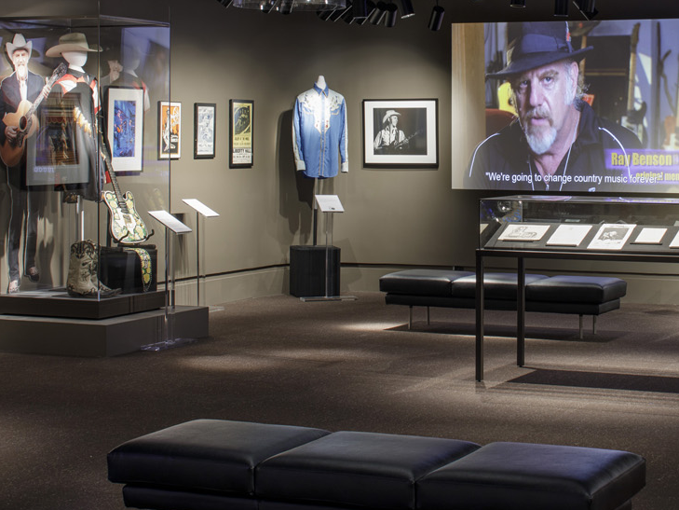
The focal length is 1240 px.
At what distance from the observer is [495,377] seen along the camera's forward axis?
852 cm

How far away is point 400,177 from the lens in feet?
46.1

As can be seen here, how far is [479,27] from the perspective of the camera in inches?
531

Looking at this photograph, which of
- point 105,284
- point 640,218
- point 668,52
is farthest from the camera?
point 668,52

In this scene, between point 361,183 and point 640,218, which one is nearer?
point 640,218

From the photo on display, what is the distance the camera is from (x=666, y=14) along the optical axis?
13.0 metres

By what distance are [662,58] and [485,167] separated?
2259 mm

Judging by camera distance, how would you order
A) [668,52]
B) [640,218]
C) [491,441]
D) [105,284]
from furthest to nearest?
[668,52], [105,284], [640,218], [491,441]

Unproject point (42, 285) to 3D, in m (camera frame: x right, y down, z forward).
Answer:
(-2.36, 0.24, 10.12)

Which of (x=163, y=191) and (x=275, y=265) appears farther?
(x=275, y=265)

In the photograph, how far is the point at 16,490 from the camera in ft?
19.0

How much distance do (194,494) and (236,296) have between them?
864 centimetres

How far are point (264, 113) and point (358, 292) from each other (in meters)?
2.30

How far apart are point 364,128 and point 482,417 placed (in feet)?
24.3

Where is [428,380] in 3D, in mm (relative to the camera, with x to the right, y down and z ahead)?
(609, 854, 8399)

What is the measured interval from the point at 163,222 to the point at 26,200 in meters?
1.15

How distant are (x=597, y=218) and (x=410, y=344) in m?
2.60

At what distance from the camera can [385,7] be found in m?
12.5

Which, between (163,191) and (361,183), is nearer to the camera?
(163,191)

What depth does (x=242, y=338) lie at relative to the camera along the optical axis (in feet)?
34.7

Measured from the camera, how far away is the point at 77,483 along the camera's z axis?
5909 millimetres

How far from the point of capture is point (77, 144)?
32.3 feet

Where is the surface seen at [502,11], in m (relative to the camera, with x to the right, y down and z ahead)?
(1.82, -2.71, 13.63)
